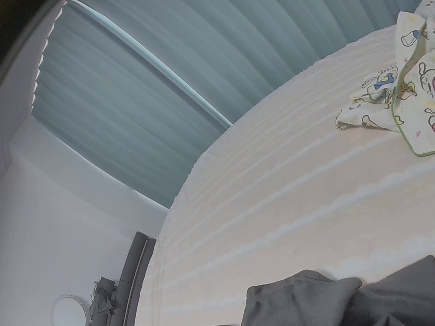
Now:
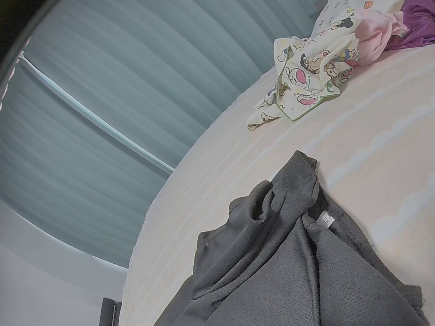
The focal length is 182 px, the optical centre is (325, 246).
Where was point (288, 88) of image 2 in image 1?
[412, 92]
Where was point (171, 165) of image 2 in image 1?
[230, 119]
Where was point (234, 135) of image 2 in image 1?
[312, 121]
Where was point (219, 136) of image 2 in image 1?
[291, 110]
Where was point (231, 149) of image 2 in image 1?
[306, 144]
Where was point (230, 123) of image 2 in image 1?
[307, 97]
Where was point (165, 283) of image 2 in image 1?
[202, 288]
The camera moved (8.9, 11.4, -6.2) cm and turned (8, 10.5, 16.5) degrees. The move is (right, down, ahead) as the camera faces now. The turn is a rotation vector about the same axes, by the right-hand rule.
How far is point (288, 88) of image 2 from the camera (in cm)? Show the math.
Same point in image 1: (412, 92)
Lens distortion: too large to triangulate
Estimated depth ≈ 27.9 cm
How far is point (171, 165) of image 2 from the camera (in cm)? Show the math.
Same point in image 1: (230, 119)
Lens distortion: too large to triangulate
Estimated depth ≈ 119.0 cm
